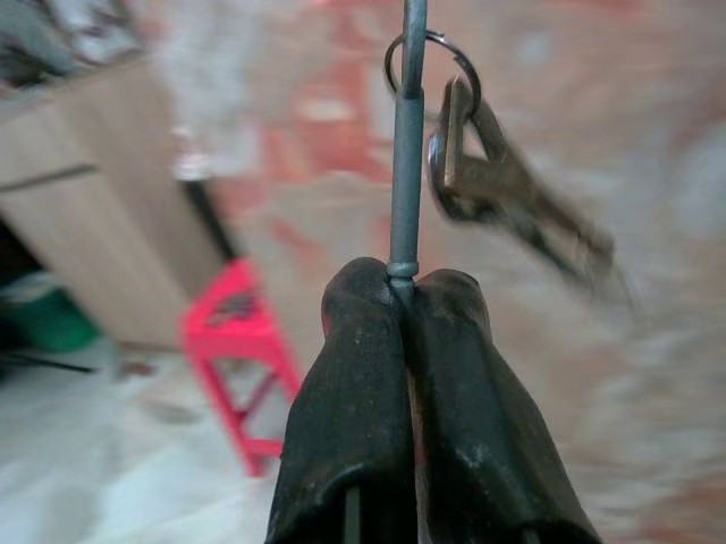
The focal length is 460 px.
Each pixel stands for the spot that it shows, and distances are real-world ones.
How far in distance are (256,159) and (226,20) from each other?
0.07 meters

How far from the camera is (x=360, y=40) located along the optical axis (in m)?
0.21

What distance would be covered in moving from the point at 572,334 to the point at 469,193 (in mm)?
180

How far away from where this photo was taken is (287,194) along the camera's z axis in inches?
10.66

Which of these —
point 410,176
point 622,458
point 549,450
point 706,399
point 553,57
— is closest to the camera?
point 549,450

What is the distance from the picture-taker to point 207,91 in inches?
9.94

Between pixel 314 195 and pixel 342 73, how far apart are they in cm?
7.1

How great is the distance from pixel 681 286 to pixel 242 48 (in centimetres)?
24.0

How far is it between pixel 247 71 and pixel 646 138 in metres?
0.19

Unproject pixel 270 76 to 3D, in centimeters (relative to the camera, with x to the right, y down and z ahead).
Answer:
(-4.9, -10.0, 23.3)

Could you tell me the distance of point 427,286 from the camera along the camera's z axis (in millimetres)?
91

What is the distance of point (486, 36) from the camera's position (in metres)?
0.18

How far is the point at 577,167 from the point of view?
19.9 centimetres

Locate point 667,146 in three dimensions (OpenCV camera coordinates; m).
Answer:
(0.119, -0.051, 0.181)

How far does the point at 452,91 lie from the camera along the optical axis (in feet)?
0.32

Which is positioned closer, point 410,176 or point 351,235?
point 410,176

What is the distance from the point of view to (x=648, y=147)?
0.18 m

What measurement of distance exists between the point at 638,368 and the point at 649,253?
0.07 metres

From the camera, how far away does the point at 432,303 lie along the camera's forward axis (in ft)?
0.27

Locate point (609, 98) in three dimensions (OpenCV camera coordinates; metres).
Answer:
(0.095, -0.069, 0.179)

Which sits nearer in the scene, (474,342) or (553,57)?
(474,342)

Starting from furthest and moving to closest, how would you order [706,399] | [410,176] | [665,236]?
1. [706,399]
2. [665,236]
3. [410,176]

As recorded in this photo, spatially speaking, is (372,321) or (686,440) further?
(686,440)
